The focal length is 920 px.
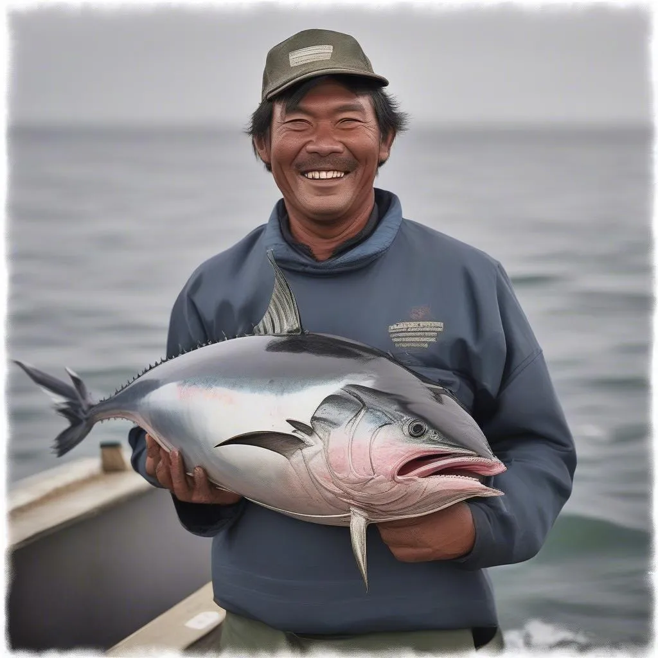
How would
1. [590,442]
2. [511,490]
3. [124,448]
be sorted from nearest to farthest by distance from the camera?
1. [511,490]
2. [124,448]
3. [590,442]

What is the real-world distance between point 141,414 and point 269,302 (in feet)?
1.30

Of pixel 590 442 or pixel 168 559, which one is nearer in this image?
pixel 168 559

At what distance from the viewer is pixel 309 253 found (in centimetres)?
221

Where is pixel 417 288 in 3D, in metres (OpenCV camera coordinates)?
(0.20, -0.09, 2.11)

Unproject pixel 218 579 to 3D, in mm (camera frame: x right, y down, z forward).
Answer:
(-270, 610, 2242)

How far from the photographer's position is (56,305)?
34.1 feet

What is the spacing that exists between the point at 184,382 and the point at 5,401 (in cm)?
106

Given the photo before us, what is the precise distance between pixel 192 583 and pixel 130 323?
630 cm

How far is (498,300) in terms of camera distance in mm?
2131

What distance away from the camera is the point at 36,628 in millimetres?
3279

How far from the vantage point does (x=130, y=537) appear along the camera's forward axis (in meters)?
3.71

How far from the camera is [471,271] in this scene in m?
2.12

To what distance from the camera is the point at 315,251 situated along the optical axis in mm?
2221

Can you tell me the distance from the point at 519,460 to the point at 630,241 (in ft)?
38.6

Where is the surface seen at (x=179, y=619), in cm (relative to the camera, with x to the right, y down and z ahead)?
(-55, 108, 341)

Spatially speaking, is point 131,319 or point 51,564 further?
point 131,319

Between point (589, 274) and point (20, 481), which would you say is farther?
point (589, 274)

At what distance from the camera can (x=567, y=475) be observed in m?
2.17

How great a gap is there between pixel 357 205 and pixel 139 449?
842 millimetres

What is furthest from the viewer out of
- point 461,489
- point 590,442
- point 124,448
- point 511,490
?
point 590,442

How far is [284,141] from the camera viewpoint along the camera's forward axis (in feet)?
6.85

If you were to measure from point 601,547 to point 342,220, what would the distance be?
454 cm
